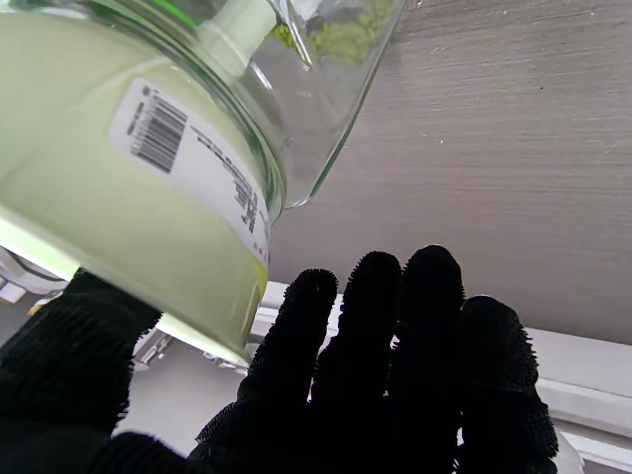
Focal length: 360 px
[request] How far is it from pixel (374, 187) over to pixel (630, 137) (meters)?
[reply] Just about 0.166 m.
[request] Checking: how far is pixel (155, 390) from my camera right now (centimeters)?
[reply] Looks like 42.7 cm.
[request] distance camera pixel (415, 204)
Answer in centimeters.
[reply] The camera is 31.0 cm from pixel (415, 204).
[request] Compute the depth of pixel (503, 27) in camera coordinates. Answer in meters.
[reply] I'd say 0.181 m.
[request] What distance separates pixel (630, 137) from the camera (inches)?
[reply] 7.9 in from the camera.
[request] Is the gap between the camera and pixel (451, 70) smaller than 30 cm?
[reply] Yes
